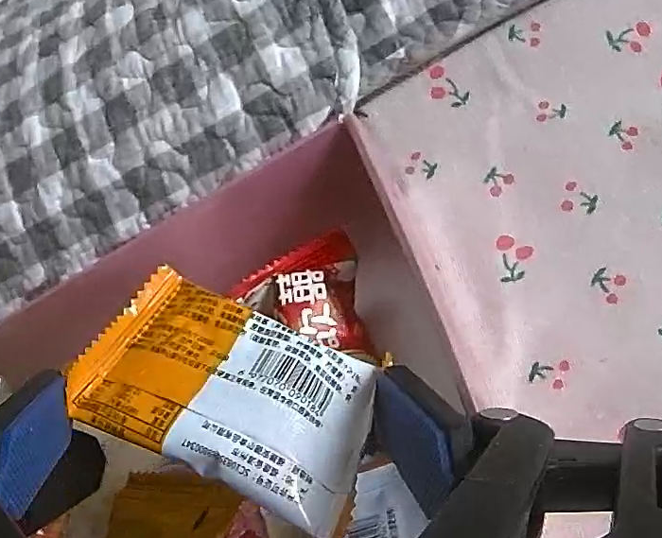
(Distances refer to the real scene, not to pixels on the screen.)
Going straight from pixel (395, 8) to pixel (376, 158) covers 0.082 metres.
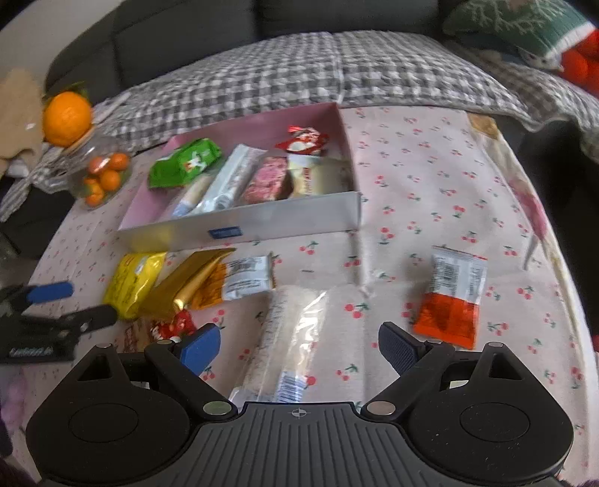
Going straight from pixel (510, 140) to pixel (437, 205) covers 0.293 metres.
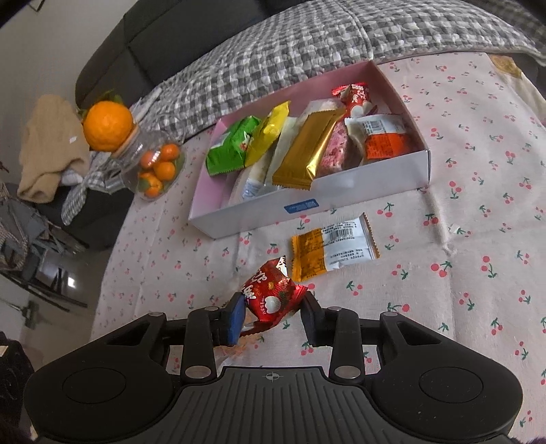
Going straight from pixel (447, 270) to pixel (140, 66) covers 1.177 metres.
